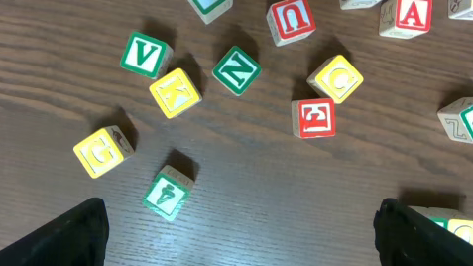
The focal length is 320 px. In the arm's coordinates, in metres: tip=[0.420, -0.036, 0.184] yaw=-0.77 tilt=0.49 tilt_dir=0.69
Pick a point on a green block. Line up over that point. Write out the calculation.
Green block: pixel (238, 68)
Going straight down, the gripper lands at: (226, 148)
Offset right in the image ~ 0.010 m
Offset up in the image ~ 0.066 m
Image right, in the arm's axes = (cos(yaw), sin(yaw)) = (cos(-0.77), sin(-0.77)) = (0.718, -0.696)
Image up, in the arm's axes = (-sin(yaw), cos(yaw)) = (0.696, 0.718)
Move = offset right * image right + offset up * image up = 0.010 * (0.718, -0.696) + 0.066 * (0.696, 0.718) = (0.053, 0.040) m
New position = tip + move = (0.420, -0.036) + (0.053, 0.040) = (0.473, 0.004) m
Length of the move = sqrt(0.053**2 + 0.040**2) = 0.066 m
Already lined up (within 0.02 m)? 0.066 >= 0.02, so no
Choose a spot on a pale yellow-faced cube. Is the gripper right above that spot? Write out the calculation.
Pale yellow-faced cube: pixel (174, 91)
Going straight down, the gripper lands at: (226, 148)
Offset right in the image ~ -0.041 m
Offset up in the image ~ 0.048 m
Image right, in the arm's axes = (cos(yaw), sin(yaw)) = (cos(-0.77), sin(-0.77)) = (0.718, -0.696)
Image up, in the arm's axes = (-sin(yaw), cos(yaw)) = (0.696, 0.718)
Move = offset right * image right + offset up * image up = -0.041 * (0.718, -0.696) + 0.048 * (0.696, 0.718) = (0.004, 0.063) m
New position = tip + move = (0.420, -0.036) + (0.004, 0.063) = (0.424, 0.027) m
Length of the move = sqrt(0.004**2 + 0.063**2) = 0.063 m
Lined up (within 0.02 m)? 0.063 >= 0.02, so no
